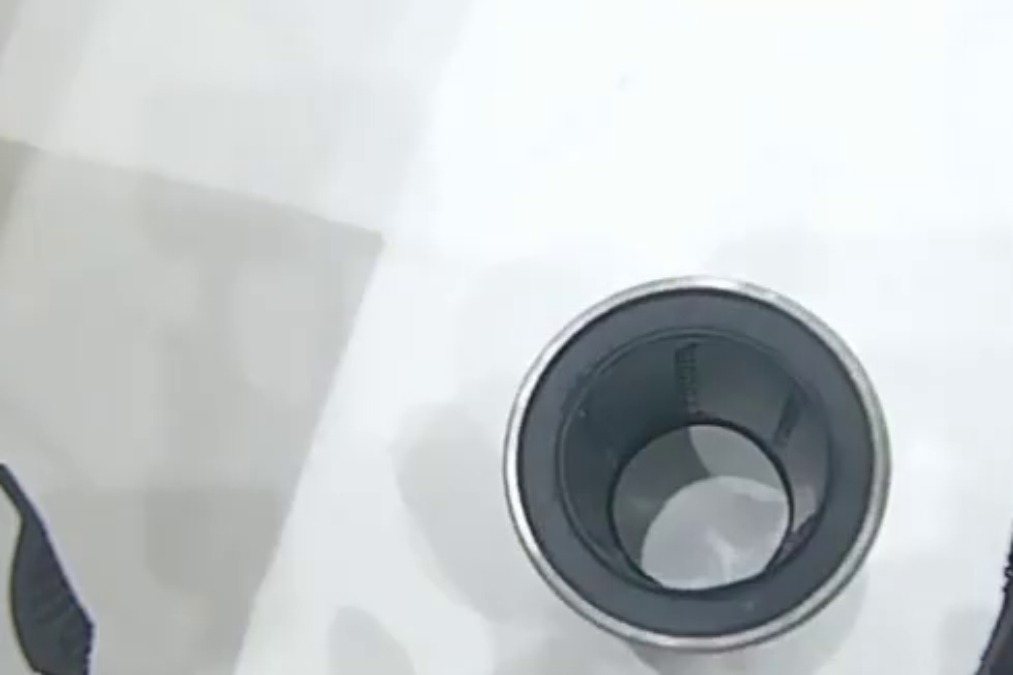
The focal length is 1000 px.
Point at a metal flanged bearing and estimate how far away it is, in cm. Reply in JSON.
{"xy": [676, 388], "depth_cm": 15.2}
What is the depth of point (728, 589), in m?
0.13
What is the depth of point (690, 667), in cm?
19.5
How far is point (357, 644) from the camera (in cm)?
20.9
